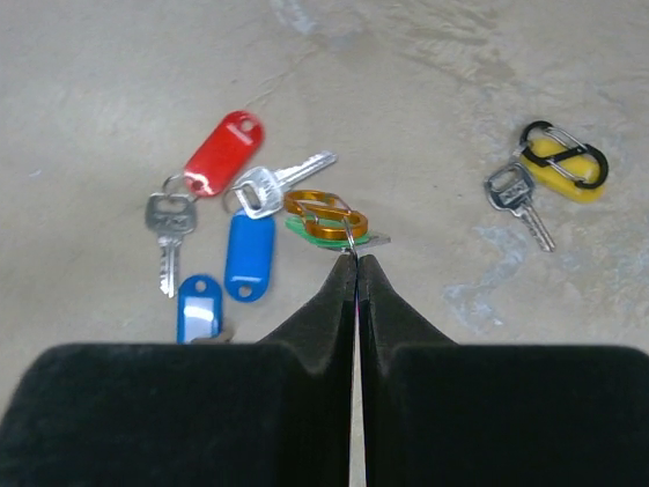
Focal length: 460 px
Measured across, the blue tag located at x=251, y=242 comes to 23 millimeters.
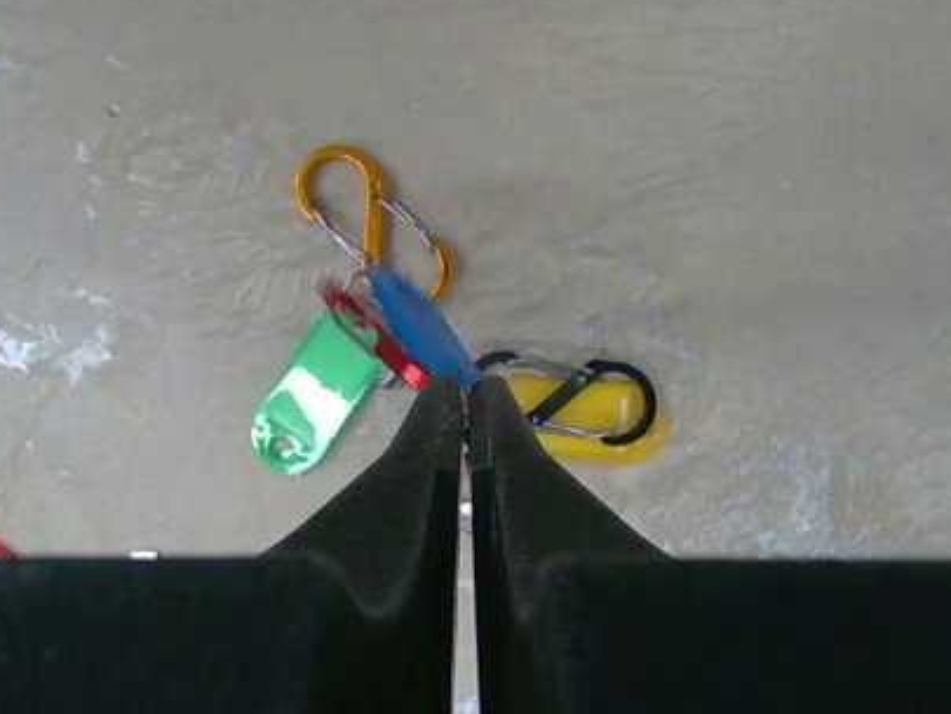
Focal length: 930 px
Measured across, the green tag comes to 21 millimeters.
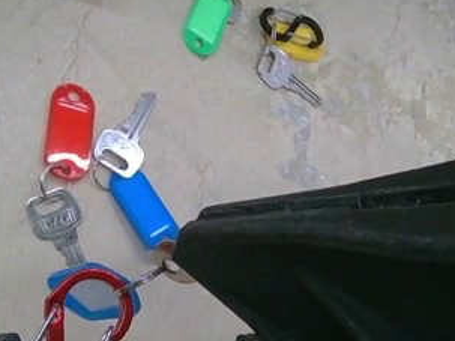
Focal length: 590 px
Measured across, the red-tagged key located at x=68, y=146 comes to 21 millimeters.
